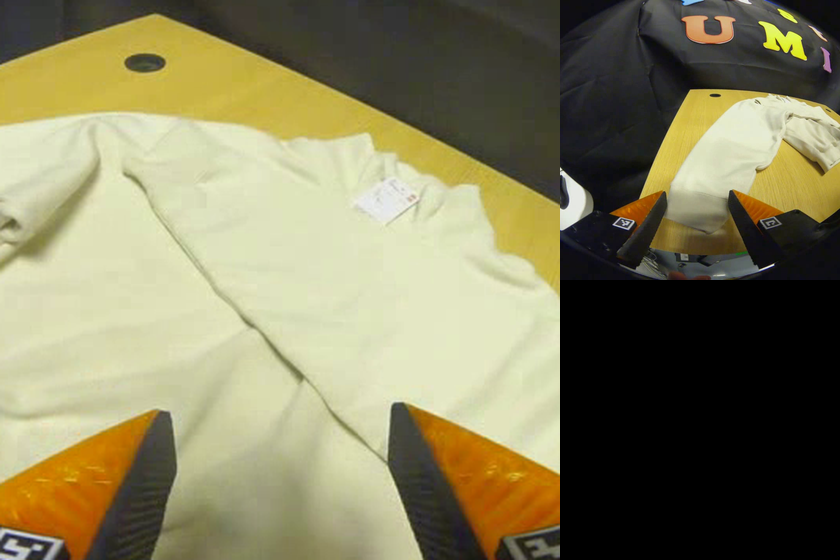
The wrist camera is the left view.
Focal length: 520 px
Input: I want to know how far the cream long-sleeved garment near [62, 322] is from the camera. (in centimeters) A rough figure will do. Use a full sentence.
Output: Relative to the camera, the cream long-sleeved garment near [62, 322] sits at a depth of 32 cm.
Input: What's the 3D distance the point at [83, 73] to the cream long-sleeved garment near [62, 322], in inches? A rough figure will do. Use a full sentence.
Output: The real-world distance between the point at [83, 73] and the cream long-sleeved garment near [62, 322] is approximately 16 in.
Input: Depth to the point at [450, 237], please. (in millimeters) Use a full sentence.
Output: The z-distance from the camera to the point at [450, 237] is 434 mm.
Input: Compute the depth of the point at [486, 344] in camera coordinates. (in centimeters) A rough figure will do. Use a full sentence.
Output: The point at [486, 344] sits 35 cm from the camera.
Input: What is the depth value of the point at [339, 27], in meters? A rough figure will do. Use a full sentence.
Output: The range from the camera to the point at [339, 27] is 0.55 m.
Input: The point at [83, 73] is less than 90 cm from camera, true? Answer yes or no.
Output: Yes.
